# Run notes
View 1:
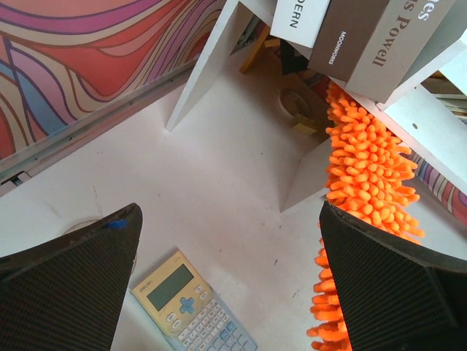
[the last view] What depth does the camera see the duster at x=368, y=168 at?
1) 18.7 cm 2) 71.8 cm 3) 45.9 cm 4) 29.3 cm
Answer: 4
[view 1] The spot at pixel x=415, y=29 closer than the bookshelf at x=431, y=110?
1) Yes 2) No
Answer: 1
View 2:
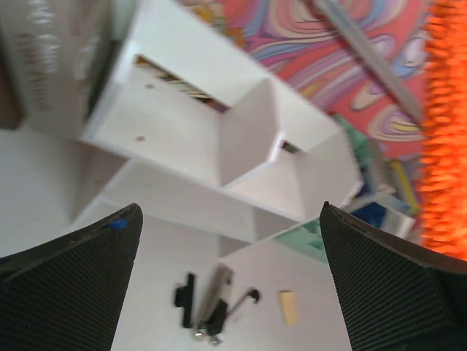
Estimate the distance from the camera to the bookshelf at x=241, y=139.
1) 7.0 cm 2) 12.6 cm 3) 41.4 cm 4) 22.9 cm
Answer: 3
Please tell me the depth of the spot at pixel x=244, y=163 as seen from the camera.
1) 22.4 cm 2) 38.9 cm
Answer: 2
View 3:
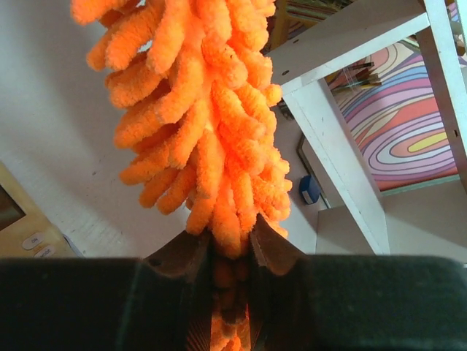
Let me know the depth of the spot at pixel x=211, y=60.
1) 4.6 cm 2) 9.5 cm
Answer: 2
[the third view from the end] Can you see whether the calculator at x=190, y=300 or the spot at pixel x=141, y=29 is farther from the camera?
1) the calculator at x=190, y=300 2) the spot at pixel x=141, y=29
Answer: 2
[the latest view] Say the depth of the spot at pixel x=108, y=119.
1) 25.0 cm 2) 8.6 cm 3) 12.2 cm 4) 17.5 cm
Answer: 1
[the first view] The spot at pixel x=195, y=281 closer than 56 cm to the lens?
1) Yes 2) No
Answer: 1
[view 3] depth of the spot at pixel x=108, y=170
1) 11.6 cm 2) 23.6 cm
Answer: 2
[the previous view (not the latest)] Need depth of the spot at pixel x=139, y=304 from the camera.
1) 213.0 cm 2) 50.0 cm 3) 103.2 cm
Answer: 2
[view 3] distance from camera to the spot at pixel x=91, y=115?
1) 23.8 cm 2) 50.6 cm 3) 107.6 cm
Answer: 1
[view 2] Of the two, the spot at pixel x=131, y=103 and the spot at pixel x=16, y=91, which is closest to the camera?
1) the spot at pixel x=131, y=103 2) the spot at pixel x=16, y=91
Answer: 2
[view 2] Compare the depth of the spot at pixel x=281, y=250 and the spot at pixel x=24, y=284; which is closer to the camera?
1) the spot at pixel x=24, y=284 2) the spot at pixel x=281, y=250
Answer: 1
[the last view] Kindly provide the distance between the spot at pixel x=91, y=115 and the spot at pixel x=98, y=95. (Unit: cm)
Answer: 2.3 cm
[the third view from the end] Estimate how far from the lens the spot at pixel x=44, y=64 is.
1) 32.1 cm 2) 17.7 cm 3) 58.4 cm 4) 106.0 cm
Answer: 1
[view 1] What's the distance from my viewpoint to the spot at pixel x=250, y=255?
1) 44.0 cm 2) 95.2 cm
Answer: 1
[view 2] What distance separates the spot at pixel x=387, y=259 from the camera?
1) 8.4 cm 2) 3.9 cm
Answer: 1
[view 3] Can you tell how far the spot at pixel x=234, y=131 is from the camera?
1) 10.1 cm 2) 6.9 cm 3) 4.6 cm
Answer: 1
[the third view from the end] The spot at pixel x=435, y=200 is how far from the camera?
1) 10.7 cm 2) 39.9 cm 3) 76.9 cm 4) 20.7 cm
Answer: 3
